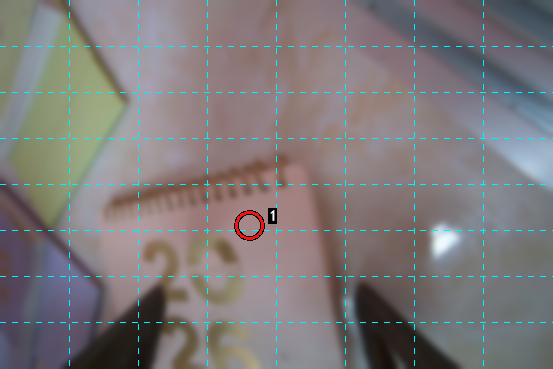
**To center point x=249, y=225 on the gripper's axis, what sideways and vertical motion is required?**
left 0.5cm, then up 2.6cm

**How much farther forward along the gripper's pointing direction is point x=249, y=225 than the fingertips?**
approx. 1.7cm

